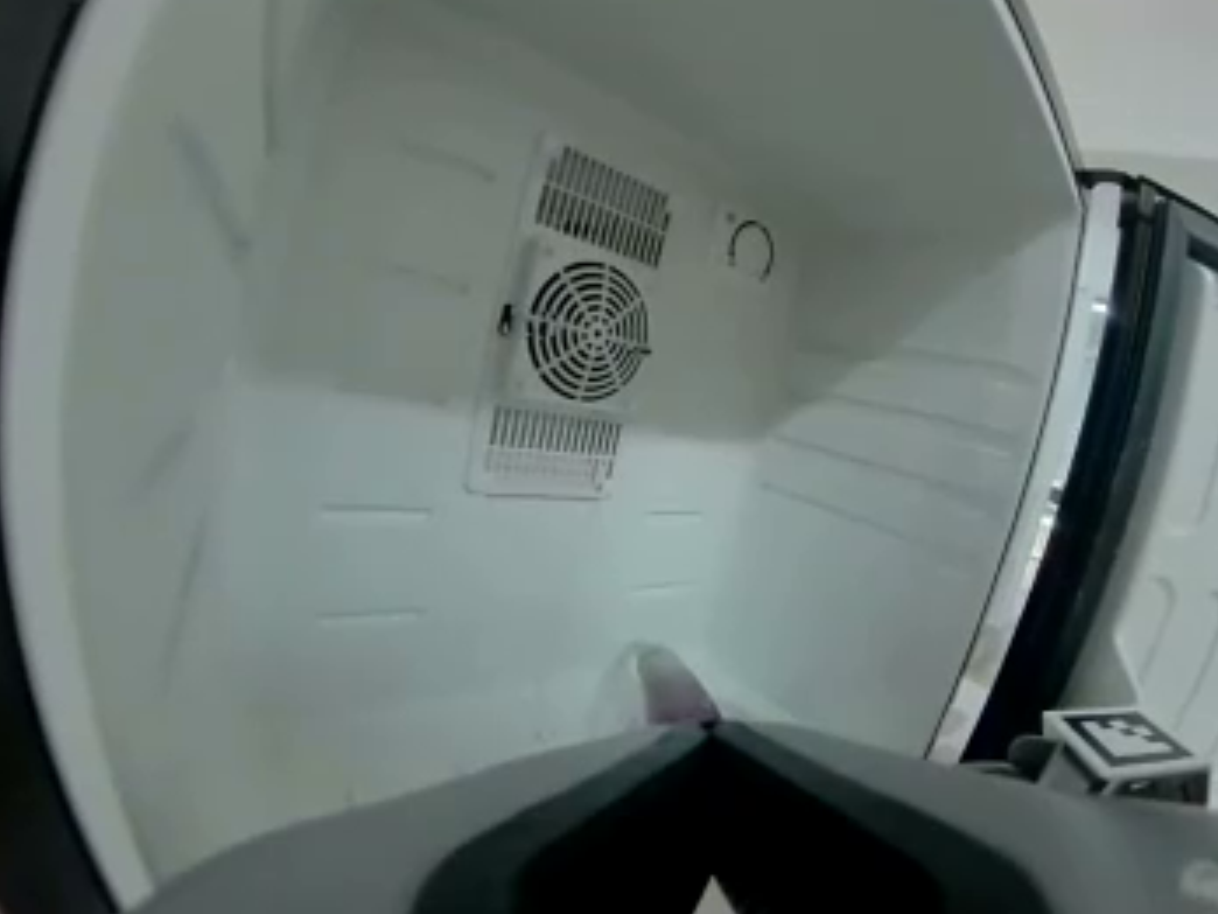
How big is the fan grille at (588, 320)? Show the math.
True size ≈ 8.2 cm
Endpoints: (588, 264), (588, 400)
Size in pixels = 400 - 264 = 136 px
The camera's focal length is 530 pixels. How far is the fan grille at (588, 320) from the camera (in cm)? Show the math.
Distance = focal length · true size / size in pixels = 530 · 8.2 / 136 = 32.0 cm
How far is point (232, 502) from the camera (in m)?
0.203
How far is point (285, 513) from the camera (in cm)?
22.1
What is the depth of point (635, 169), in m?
0.296
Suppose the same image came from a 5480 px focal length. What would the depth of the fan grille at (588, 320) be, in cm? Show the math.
Distance = focal length · true size / size in pixels = 5480 · 8.2 / 136 = 330.4 cm
